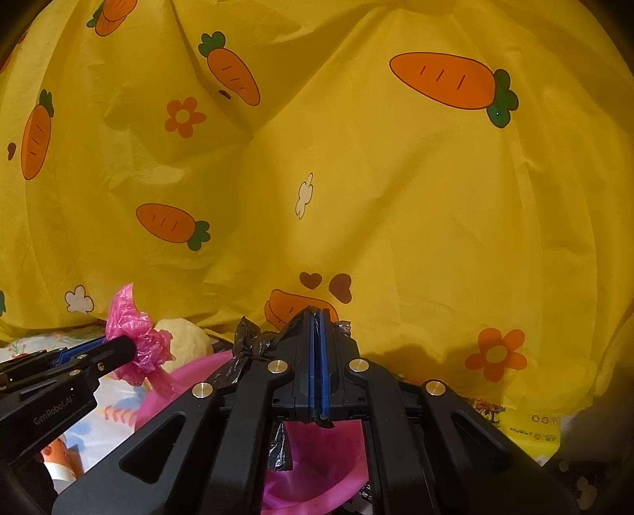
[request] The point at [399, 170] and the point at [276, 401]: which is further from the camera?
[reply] The point at [399, 170].
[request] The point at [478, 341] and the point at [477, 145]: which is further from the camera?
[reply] The point at [478, 341].
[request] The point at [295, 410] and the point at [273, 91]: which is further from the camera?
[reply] The point at [273, 91].
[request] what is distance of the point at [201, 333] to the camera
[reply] 42.2 cm.
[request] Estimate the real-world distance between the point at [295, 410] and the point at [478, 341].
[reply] 26.9 cm.
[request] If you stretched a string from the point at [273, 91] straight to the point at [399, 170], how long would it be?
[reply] 26.7 cm.
